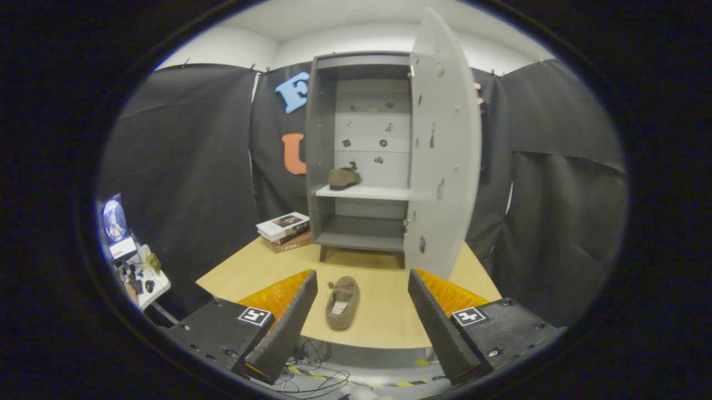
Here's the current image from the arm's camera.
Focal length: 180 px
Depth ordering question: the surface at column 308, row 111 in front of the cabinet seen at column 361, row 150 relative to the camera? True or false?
true
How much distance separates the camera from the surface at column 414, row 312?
In this image, the depth of the surface at column 414, row 312 is roughly 42.5 cm.
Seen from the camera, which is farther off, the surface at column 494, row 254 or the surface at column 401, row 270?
Measured from the camera, the farther of the surface at column 494, row 254 and the surface at column 401, row 270 is the surface at column 494, row 254.
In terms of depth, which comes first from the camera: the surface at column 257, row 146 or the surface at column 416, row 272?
Between the surface at column 257, row 146 and the surface at column 416, row 272, the one more in the foreground is the surface at column 416, row 272.
